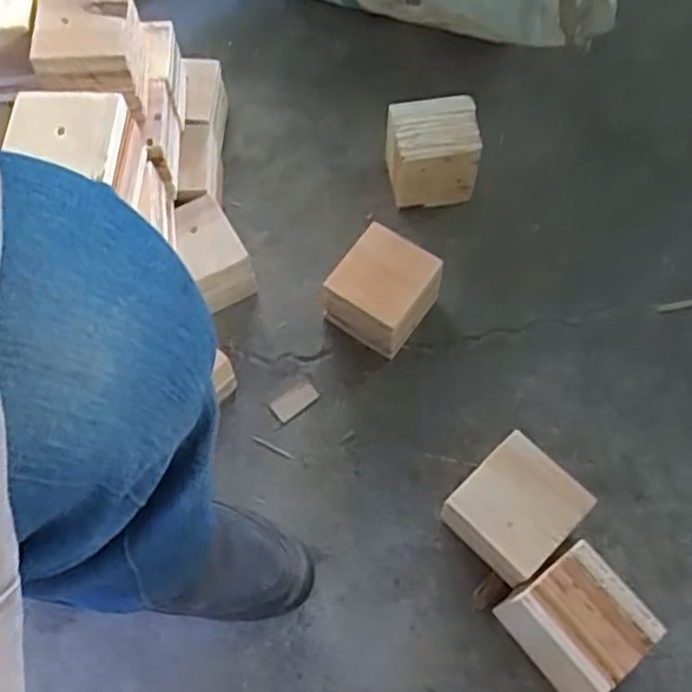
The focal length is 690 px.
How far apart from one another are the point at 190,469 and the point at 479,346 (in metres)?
0.474

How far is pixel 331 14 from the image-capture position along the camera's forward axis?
3.378ft

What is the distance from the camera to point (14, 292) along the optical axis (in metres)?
0.209

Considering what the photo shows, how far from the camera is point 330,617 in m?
0.636

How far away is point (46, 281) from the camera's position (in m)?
0.217

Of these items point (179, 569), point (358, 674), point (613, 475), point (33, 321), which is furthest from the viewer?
point (613, 475)

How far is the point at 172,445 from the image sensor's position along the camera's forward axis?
282 millimetres

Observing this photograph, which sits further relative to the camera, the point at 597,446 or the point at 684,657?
the point at 597,446

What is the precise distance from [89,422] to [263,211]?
0.646 m

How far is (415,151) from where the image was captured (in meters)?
0.792

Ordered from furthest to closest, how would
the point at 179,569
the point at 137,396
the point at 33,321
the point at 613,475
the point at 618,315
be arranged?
the point at 618,315 > the point at 613,475 > the point at 179,569 > the point at 137,396 > the point at 33,321

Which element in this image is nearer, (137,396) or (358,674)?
(137,396)

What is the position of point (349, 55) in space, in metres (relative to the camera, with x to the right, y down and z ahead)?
(0.005, -0.423, 0.998)

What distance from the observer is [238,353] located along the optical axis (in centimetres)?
75.2

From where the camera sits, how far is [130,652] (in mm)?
623

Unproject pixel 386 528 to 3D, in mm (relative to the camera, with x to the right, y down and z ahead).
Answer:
(39, 177, 670)

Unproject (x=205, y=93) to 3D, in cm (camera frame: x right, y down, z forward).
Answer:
(-16.7, -30.0, 81.3)

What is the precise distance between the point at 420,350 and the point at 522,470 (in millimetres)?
201

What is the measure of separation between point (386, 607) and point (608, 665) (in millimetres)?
195

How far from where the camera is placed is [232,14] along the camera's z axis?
1.088 meters

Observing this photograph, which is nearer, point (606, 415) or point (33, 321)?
point (33, 321)

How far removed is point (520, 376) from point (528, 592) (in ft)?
0.813

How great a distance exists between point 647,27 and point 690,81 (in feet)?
0.332
